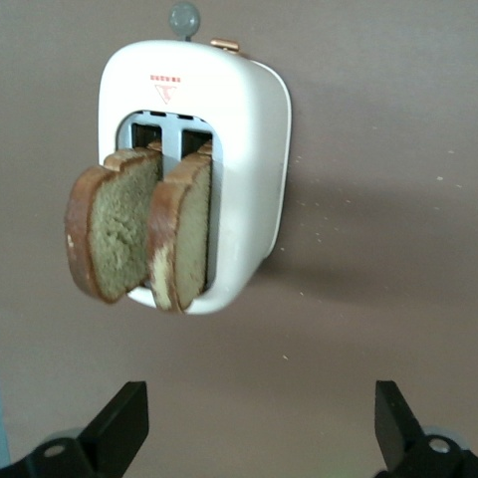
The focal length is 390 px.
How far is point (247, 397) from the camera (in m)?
0.562
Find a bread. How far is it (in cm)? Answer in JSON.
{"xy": [110, 198], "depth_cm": 26.3}
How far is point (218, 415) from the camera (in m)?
0.582
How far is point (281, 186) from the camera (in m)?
0.431
